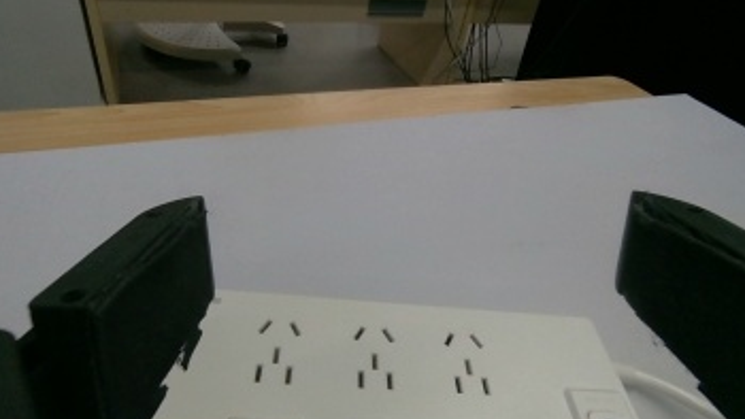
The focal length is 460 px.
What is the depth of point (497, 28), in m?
1.68
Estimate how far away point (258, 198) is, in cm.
32.1
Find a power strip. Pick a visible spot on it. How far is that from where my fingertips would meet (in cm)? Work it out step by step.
Where the fingertips would meet: pixel (405, 218), depth ≈ 11.4 cm
Power strip: pixel (318, 371), depth ≈ 20.2 cm
Forward = object depth - fingertip depth = 20.2 - 11.4 = 8.8 cm
Right of the fingertips ≈ -3.1 cm
Down from the fingertips ≈ 7.3 cm
Distance = √(forward² + right² + down²) = √(8.8² + (-3.1)² + 7.3²) = 11.8 cm
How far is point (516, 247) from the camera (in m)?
0.32
